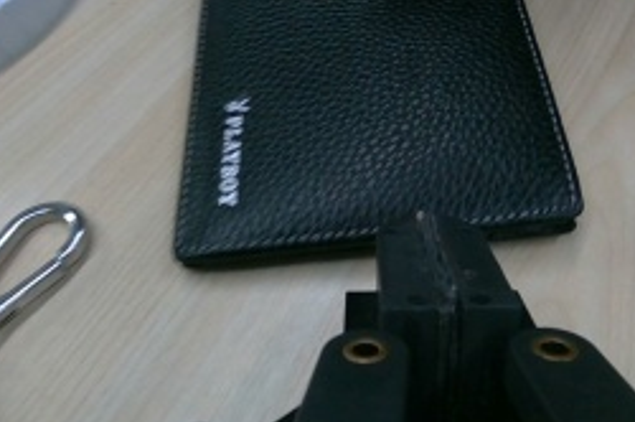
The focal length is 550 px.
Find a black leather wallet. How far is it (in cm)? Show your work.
Position in the image: (374, 115)
Edge pixels: (191, 109), (545, 76)
Apparent size = sqrt((545 - 191)^2 + (109 - 76)^2) = 356 px
True size: about 9.9 cm
Distance = focal length * true size / apparent size = 550 * 9.9 / 356 = 15.3 cm
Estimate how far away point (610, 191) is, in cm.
14.6
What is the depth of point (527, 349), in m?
0.07
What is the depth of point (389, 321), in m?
0.07
